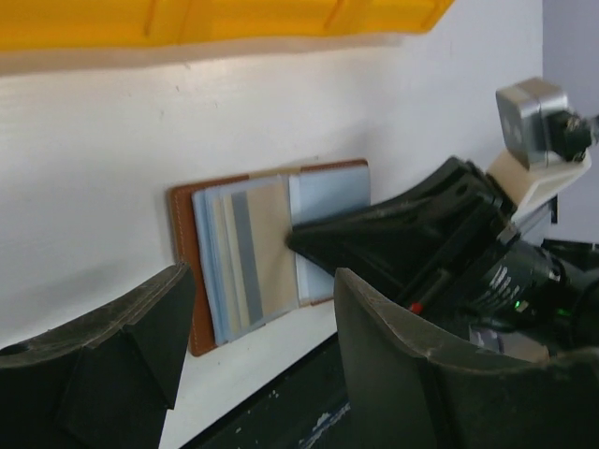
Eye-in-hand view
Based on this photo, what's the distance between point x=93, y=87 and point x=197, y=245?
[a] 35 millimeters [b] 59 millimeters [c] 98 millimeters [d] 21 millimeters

[c]

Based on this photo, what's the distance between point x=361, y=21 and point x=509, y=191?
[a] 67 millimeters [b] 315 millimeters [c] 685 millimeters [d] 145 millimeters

[d]

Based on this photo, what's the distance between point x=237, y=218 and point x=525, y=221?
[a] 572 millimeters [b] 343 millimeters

[a]

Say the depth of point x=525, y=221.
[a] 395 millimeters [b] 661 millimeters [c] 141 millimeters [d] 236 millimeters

[b]

